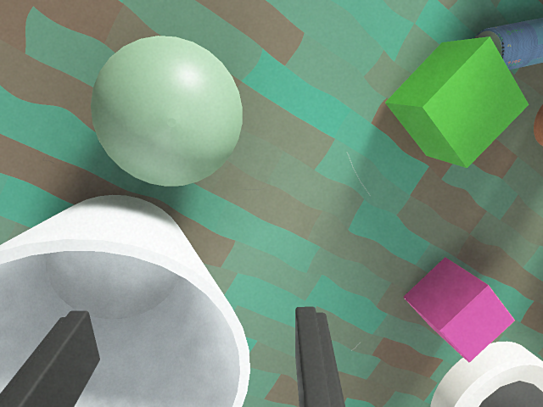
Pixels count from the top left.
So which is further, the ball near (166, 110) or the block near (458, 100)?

the block

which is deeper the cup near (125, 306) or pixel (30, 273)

the cup near (125, 306)

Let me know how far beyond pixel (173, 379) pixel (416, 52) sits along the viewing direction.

1.4 in

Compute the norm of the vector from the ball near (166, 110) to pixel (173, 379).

4.0 in

